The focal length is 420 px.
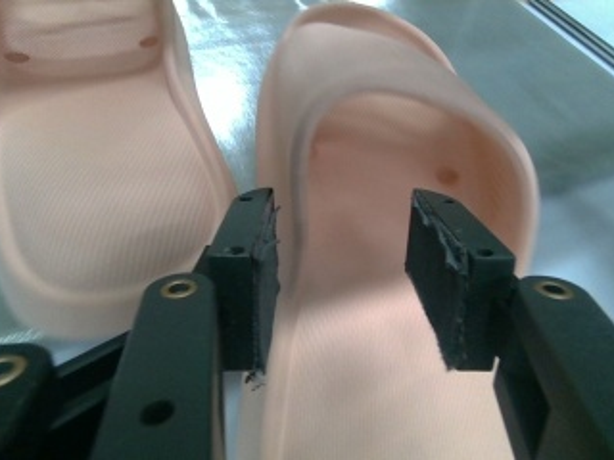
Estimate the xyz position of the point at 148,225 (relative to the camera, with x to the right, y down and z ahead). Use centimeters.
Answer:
(-5.3, -0.2, 14.1)

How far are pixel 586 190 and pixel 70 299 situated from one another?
0.868 ft

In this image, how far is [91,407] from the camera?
64 mm

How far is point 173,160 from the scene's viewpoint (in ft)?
0.535

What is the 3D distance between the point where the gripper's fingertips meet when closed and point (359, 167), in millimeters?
80

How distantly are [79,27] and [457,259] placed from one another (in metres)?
0.230

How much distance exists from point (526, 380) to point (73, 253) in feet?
0.425

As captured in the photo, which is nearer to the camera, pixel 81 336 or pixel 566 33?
pixel 81 336

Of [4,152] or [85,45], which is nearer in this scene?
[4,152]

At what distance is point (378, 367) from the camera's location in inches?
6.36

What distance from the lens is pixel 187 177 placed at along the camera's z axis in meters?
0.158

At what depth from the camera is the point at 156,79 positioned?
0.200 m

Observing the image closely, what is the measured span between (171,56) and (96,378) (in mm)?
185

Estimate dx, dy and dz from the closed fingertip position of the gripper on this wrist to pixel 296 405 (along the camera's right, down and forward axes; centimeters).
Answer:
(-1.6, 5.5, 3.4)

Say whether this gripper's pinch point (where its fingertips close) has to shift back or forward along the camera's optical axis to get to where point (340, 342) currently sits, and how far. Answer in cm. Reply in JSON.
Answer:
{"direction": "forward", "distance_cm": 5.1}

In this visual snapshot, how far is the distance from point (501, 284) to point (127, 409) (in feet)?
0.217

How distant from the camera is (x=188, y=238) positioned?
143 millimetres

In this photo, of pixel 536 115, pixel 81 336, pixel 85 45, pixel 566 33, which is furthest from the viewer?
pixel 566 33

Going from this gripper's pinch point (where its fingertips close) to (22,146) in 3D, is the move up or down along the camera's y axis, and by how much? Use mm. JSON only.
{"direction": "up", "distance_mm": 38}

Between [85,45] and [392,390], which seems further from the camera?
[85,45]

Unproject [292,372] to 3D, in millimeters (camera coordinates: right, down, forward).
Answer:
(-5, 53, 153)

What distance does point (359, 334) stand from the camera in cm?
16.7

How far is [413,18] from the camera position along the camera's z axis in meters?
0.335

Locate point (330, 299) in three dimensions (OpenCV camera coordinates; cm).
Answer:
(1.0, 2.9, 17.1)

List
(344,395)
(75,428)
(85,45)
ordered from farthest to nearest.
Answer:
1. (85,45)
2. (344,395)
3. (75,428)

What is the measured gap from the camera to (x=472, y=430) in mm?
154
